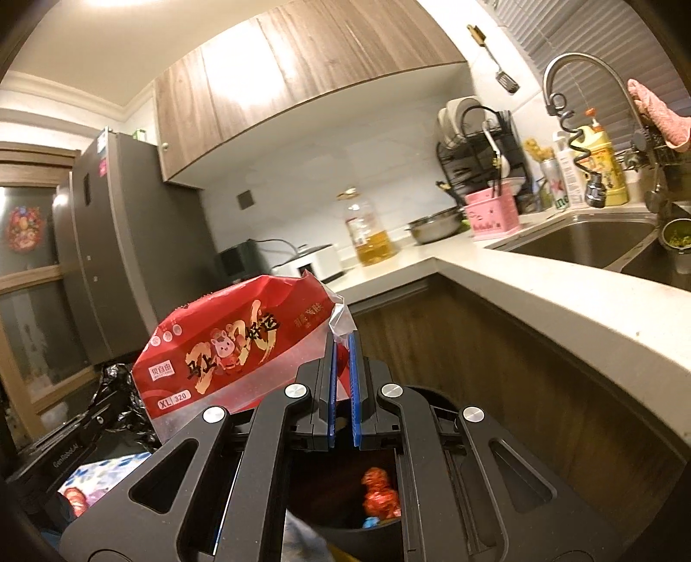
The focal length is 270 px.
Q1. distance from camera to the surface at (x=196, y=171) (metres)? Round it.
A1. Somewhere near 1.09 metres.

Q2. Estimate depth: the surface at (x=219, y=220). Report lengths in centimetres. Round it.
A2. 137 centimetres or so.

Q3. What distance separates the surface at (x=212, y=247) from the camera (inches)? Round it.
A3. It's about 53 inches away.

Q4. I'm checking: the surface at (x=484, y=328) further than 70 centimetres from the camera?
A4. no

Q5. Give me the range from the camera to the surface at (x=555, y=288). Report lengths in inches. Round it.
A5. I'd say 9 inches.

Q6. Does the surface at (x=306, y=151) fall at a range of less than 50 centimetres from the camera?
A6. no

